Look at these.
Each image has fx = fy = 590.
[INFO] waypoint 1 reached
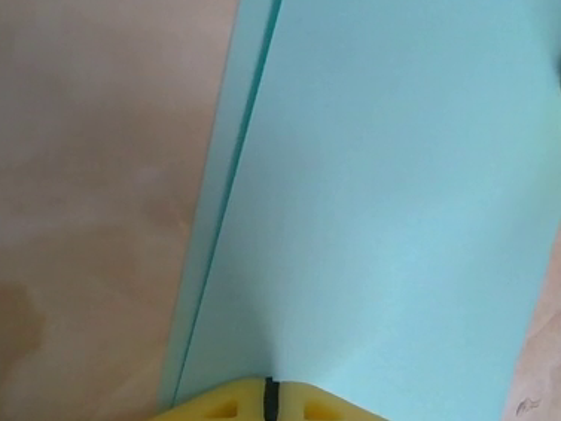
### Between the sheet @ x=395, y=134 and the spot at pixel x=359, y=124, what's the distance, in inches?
0.3 inches.

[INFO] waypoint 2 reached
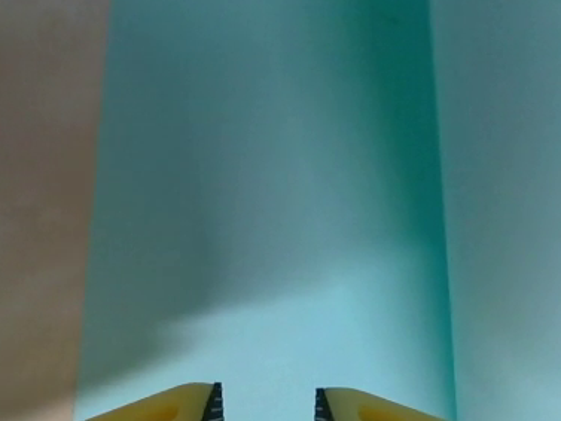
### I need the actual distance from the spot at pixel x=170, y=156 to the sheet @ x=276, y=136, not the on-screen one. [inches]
0.7 inches.

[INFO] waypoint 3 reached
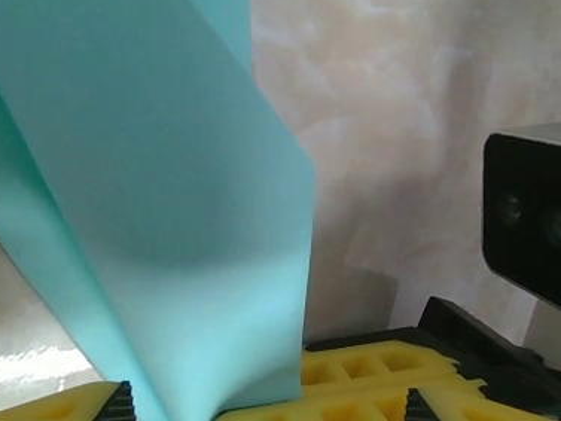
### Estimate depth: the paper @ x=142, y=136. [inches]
3.9 inches.

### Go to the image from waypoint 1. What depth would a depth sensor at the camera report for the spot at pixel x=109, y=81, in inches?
2.4 inches.

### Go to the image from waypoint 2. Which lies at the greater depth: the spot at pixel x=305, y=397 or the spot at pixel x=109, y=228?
The spot at pixel x=305, y=397.

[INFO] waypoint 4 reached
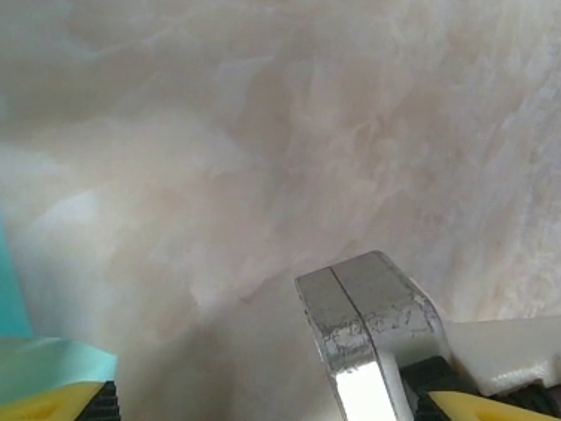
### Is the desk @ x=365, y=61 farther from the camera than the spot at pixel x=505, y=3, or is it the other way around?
The spot at pixel x=505, y=3.

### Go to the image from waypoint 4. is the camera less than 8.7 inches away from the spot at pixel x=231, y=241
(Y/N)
Y.

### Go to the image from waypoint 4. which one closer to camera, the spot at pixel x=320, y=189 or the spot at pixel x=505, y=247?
The spot at pixel x=320, y=189.

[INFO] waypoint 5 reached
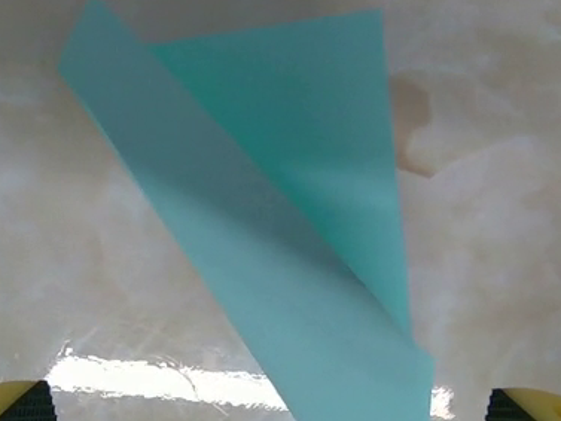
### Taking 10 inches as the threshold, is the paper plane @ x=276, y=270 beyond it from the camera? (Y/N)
N.

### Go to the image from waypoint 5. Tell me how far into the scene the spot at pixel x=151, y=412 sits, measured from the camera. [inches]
6.8 inches.

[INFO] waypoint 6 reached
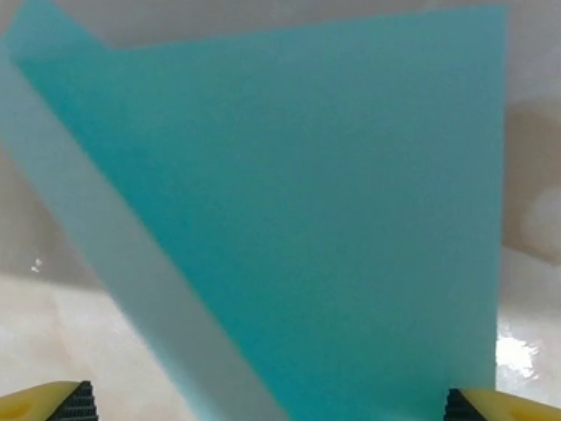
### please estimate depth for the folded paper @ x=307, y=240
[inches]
4.1 inches.

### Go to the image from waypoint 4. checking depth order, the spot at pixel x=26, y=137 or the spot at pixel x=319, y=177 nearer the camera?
The spot at pixel x=26, y=137.

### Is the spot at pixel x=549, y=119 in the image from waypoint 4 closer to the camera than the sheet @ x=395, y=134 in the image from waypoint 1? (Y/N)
N.

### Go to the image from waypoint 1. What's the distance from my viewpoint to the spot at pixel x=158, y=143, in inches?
2.6 inches.

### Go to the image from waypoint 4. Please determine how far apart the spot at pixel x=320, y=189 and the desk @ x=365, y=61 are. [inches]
1.7 inches.

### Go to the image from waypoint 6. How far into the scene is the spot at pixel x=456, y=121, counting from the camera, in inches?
3.8 inches.

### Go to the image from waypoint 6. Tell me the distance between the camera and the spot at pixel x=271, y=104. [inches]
3.8 inches.

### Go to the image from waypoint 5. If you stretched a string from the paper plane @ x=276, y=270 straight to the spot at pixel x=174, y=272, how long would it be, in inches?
1.1 inches.

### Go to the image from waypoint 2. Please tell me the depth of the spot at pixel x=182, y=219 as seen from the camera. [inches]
3.6 inches.

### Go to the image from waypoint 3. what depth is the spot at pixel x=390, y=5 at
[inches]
6.0 inches.

